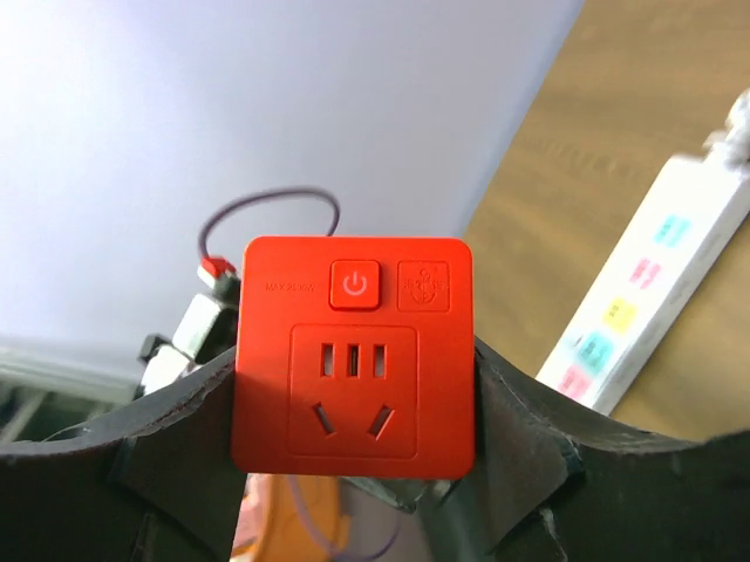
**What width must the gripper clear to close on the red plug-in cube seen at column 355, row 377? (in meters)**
0.06

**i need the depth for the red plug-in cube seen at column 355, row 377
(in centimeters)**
11

